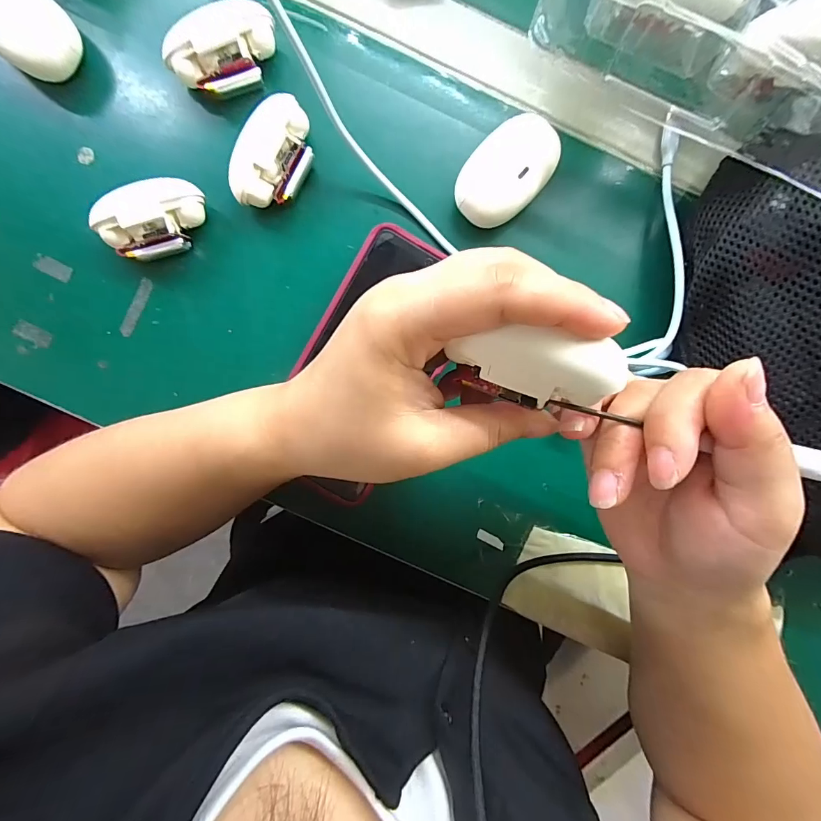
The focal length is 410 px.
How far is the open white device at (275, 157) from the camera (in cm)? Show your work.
Opposite edges: (295, 97), (241, 204)
Real size ~ 7.3 cm
Size in the image = sqrt((295 - 241)**2 + (204 - 97)**2) = 120 px
Distance from the camera = focal length * real size / size in the image = 410 * 7.3 / 120 = 24.9 cm
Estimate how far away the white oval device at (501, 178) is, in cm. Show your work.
Opposite edges: (462, 215), (551, 125)
Real size ~ 7.7 cm
Size in the image = sqrt((551 - 462)**2 + (215 - 125)**2) = 127 px
Distance from the camera = focal length * real size / size in the image = 410 * 7.7 / 127 = 24.9 cm
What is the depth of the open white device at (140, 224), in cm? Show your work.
Opposite edges: (88, 219), (206, 219)
Real size ~ 7.2 cm
Size in the image = 206 - 88 = 118 px
Distance from the camera = focal length * real size / size in the image = 410 * 7.2 / 118 = 25.0 cm
